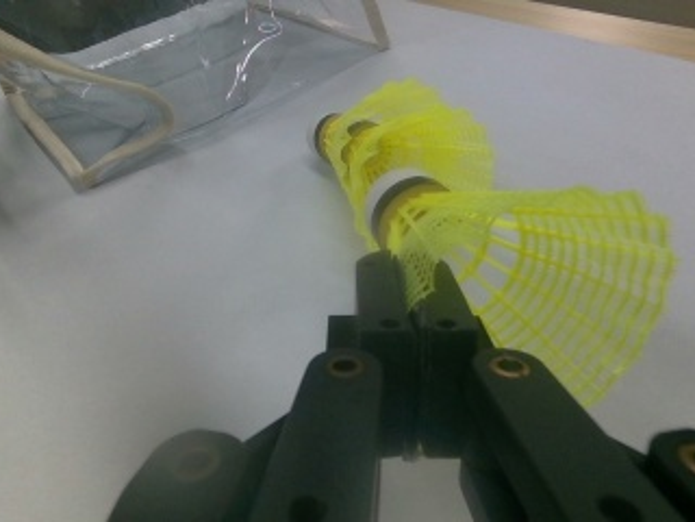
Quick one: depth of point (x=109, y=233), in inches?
9.9 inches
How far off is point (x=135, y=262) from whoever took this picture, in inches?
9.2 inches
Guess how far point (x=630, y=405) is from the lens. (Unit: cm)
14.7 centimeters
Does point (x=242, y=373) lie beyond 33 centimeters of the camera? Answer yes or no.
No
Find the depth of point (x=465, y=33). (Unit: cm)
36.7 centimeters
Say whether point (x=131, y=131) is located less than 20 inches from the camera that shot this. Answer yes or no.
Yes
